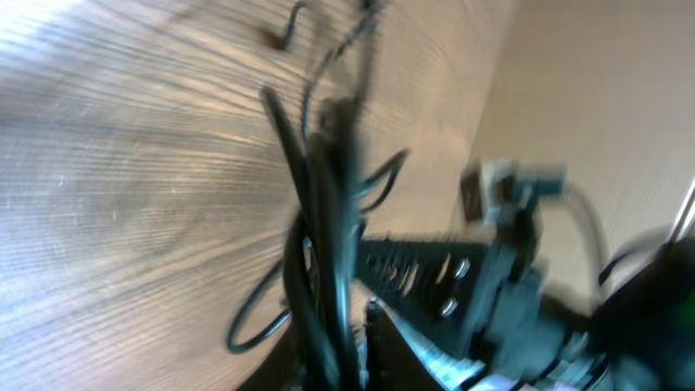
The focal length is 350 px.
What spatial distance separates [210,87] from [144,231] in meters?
0.12

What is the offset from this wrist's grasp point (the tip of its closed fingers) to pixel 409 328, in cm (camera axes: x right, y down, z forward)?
(3.4, 3.7, 9.3)

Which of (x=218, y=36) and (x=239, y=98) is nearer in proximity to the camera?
(x=218, y=36)

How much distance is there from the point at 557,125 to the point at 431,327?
2.527ft

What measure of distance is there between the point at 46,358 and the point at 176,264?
0.312ft

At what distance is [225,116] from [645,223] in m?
0.83

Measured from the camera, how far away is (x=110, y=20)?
199 mm

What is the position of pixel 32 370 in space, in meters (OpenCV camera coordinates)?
(-0.200, 0.111, 0.221)

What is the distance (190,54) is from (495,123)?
0.78m

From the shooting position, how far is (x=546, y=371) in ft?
0.65

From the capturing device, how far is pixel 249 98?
0.962ft

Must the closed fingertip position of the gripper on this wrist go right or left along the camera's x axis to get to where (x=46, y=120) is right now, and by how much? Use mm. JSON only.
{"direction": "left", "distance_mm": 163}

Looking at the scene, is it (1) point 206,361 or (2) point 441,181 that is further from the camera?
(2) point 441,181

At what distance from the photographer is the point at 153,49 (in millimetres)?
222

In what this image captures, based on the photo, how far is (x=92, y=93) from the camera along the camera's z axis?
20.3cm

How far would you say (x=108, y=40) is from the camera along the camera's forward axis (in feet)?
0.66

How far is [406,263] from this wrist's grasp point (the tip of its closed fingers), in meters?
0.11

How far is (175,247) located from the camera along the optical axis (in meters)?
0.28

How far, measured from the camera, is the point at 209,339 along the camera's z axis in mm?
339

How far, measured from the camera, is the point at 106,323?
0.25m

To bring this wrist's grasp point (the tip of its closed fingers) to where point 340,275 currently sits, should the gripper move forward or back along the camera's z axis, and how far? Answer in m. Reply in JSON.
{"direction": "back", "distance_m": 0.017}

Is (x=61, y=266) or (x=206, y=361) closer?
(x=61, y=266)

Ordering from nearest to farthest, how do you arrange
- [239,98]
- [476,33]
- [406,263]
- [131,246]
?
[406,263]
[131,246]
[239,98]
[476,33]

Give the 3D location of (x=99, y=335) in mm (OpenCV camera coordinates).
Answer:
(-178, 99, 249)

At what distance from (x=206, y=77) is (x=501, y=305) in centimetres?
24.5

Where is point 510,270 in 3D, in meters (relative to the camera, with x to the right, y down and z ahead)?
(0.087, 0.040, 0.188)

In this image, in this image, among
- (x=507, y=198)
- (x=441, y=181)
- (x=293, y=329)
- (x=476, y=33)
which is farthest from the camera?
(x=441, y=181)
